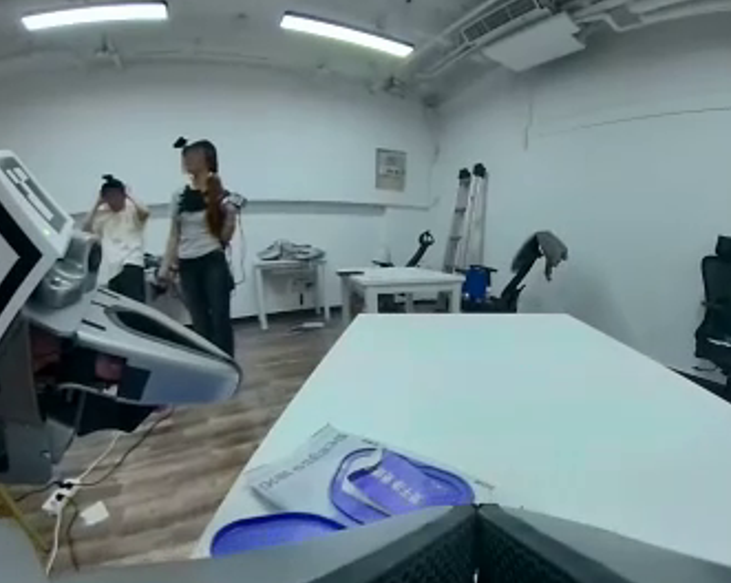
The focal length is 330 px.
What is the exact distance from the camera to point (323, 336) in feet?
11.674

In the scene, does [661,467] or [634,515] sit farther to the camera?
[661,467]

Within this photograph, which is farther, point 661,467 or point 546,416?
point 546,416

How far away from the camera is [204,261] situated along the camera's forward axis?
7.558 ft

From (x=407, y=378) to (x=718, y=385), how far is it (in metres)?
2.580

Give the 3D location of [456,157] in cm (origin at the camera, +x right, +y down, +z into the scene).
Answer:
(115.5, -187.7, 436.6)

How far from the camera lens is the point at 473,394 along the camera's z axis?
40.9 cm

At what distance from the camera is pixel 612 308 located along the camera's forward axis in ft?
7.633

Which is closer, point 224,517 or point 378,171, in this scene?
point 224,517

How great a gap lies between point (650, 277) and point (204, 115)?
4.810 m

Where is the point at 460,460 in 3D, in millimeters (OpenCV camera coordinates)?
(82, 159, 276)

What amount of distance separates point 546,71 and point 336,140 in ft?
8.545

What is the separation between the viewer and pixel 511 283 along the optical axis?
262.3 cm

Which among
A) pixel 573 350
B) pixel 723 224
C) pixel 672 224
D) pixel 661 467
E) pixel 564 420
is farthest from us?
pixel 672 224

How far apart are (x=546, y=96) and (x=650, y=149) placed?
53.96 inches

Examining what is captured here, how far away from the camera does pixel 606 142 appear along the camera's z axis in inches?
91.24

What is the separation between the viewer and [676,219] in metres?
1.769

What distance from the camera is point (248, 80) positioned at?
3784 millimetres

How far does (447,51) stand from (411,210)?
212.7 cm

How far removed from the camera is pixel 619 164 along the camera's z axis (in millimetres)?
2214

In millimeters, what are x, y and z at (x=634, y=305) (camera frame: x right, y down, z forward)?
(2183, 62, 2119)

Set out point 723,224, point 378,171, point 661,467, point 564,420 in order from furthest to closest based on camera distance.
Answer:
point 378,171
point 723,224
point 564,420
point 661,467

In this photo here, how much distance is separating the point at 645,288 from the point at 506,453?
107.69 inches
